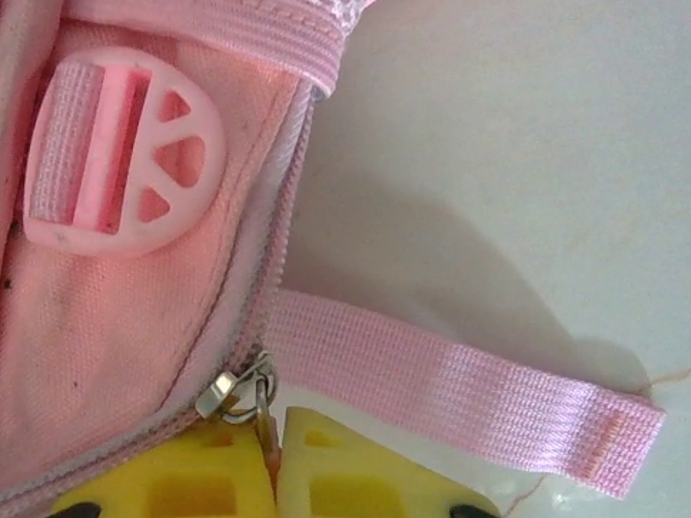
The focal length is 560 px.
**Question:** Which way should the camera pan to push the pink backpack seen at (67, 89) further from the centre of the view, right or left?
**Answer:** right

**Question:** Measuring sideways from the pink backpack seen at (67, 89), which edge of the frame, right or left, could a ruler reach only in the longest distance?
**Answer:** right

